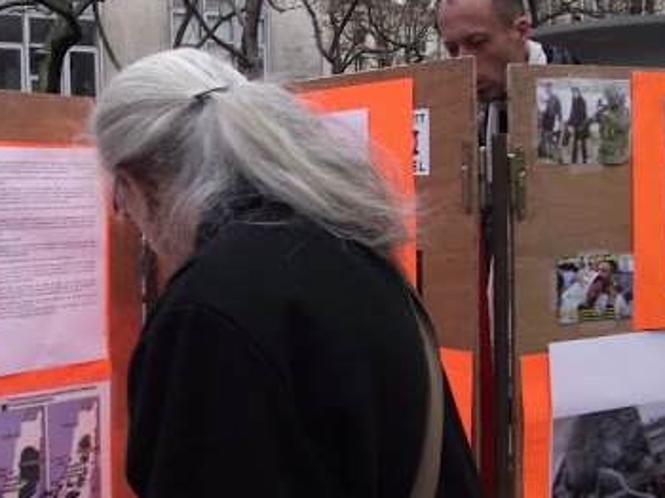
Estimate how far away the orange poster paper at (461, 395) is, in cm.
222.9
